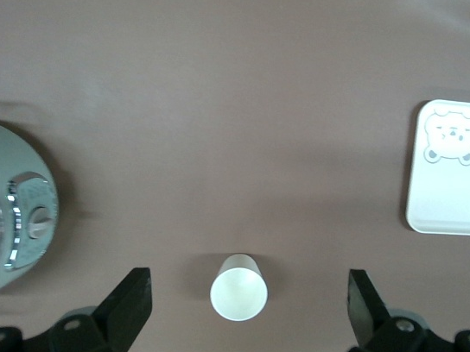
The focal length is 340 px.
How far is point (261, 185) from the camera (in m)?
0.53
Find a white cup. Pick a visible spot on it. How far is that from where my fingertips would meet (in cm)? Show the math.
Where the fingertips would meet: at (249, 287), depth ≈ 16.4 cm
White cup: at (239, 290), depth ≈ 45.8 cm
Ahead = object depth - fingertip depth = 45.8 - 16.4 = 29.4 cm
Right of the fingertips ≈ -3.2 cm
Down from the fingertips ≈ 11.6 cm
Total distance = √(ahead² + right² + down²) = √(29.4² + (-3.2)² + 11.6²) = 31.8 cm
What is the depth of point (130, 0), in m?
0.49
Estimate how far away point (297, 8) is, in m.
0.52
